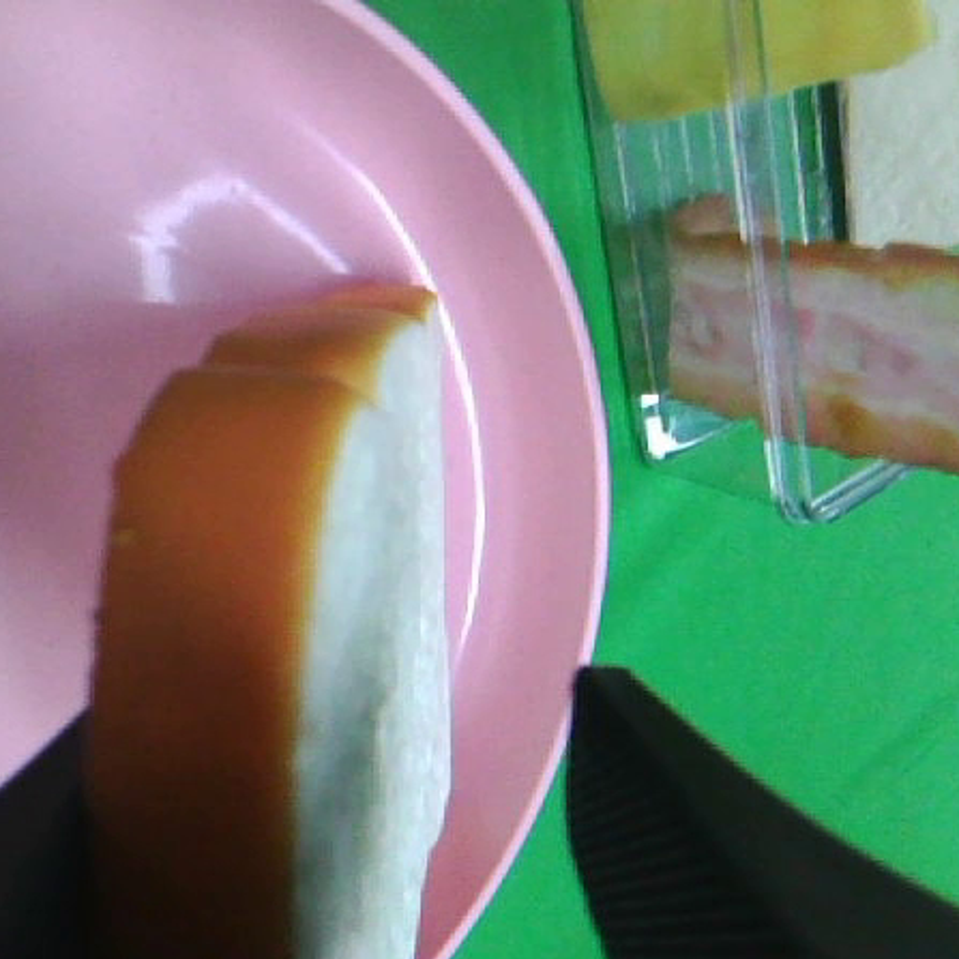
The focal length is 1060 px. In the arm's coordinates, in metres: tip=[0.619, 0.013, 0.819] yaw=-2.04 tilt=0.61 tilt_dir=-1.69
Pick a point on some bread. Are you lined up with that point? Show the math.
Bread: at (267, 782)
Spot straight below the gripper: (98, 578)
Gap right in the picture ≈ -0.031 m (measured in the arm's xy plane; from this camera angle, the point appears right of the landing spot)
Gap up in the picture ≈ 0.017 m (measured in the arm's xy plane; from this camera angle, the point appears below the landing spot)
Picture right, in the arm's axes = (cos(yaw), sin(yaw)) = (cos(-2.04), sin(-2.04)) = (-0.452, -0.892)
Picture up, in the arm's axes = (-sin(yaw), cos(yaw)) = (0.892, -0.452)
Move = gap right × picture right + gap up × picture up = -0.031 × (-0.452, -0.892) + 0.017 × (0.892, -0.452) = (0.029, 0.020) m
Goal = tip + move = (0.619, 0.013) + (0.029, 0.020) = (0.648, 0.033) m
Length of the move = √(0.029² + 0.020²) = 0.035 m
Lined up (within 0.02 m)? 0.035 ≥ 0.02, so no
